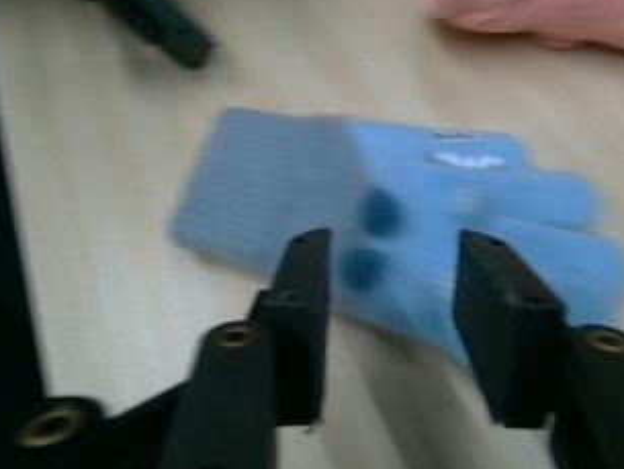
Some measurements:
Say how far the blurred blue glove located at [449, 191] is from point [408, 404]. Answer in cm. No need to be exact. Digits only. 6
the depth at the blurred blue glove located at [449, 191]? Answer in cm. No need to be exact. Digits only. 13
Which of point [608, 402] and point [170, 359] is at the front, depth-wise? point [608, 402]
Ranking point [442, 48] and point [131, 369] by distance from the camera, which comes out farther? point [442, 48]
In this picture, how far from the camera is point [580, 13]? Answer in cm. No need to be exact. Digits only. 15
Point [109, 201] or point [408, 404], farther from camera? point [109, 201]
